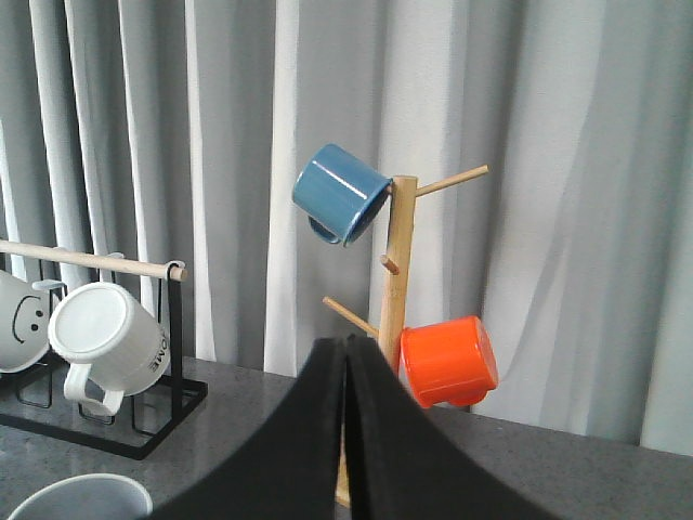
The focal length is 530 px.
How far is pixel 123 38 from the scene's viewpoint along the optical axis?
0.623 m

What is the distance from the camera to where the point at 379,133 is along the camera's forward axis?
63.1cm

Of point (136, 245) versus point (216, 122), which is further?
point (136, 245)

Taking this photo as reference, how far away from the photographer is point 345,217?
0.460m

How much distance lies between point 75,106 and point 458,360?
22.98 inches

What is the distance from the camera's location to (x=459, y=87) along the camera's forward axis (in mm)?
553

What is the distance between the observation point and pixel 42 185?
30.32 inches

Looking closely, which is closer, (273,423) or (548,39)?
(273,423)

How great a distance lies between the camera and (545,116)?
1.742ft

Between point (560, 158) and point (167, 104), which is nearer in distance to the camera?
point (560, 158)

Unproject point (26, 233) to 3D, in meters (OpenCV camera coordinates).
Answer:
(-0.451, -0.020, 0.768)

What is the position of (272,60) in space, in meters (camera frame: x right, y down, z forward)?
(-0.083, -0.221, 0.632)

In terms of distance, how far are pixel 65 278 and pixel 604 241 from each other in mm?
668

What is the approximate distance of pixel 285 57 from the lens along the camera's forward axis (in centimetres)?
59.0

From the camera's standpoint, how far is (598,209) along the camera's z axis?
0.536 metres

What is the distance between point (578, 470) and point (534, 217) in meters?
0.261

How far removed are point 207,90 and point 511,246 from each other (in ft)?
1.286

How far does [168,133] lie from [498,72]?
0.408 meters

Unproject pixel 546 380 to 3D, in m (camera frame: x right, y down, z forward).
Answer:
(0.226, 0.148, 0.597)

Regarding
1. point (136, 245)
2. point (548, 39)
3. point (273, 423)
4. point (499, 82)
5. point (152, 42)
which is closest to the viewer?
point (273, 423)

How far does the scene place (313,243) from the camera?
67.3cm

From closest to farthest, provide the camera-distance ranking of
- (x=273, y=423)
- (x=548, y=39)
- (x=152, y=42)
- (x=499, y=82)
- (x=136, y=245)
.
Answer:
(x=273, y=423) → (x=548, y=39) → (x=499, y=82) → (x=152, y=42) → (x=136, y=245)

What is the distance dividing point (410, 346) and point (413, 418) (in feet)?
1.348
